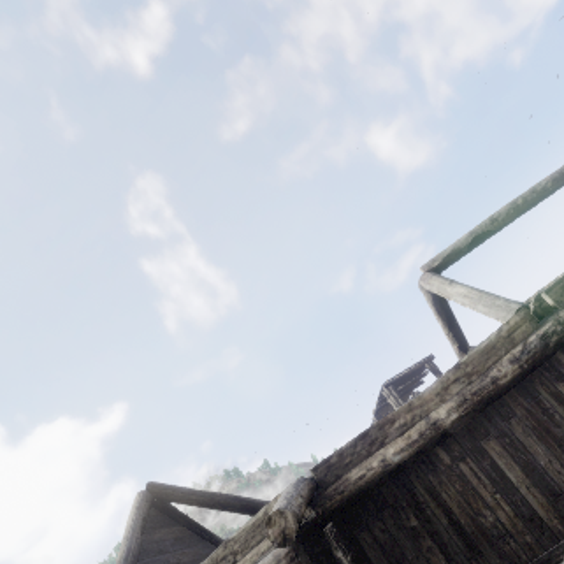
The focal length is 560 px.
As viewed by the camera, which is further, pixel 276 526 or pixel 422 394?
pixel 422 394

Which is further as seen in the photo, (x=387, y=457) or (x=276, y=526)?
(x=387, y=457)

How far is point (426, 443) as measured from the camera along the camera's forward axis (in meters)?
8.31

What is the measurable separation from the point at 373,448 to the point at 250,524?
2.34 m

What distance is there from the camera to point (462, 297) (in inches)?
448

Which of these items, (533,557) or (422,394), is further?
(422,394)

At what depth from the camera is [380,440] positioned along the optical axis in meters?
8.61

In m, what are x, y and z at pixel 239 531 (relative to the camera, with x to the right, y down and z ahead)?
(-0.67, 4.08, 8.73)

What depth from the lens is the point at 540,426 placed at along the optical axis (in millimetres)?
7980

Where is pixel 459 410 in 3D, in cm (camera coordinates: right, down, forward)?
(275, 202, 833)

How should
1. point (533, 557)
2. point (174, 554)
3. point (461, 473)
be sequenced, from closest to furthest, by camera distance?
point (533, 557) < point (461, 473) < point (174, 554)

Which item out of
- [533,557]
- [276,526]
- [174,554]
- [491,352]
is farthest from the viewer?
[174,554]

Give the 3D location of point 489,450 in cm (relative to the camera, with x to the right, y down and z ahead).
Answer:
(314, 259, 807)

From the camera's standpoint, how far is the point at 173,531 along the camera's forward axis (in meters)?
14.3

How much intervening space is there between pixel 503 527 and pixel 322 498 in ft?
8.86

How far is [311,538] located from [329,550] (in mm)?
334

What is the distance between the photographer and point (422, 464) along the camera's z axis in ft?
27.2

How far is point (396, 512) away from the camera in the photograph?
26.4 feet

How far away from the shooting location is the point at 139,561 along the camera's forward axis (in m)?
12.1

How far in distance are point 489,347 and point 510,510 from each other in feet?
8.16

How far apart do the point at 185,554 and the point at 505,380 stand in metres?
9.90

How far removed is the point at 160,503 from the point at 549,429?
1052 cm
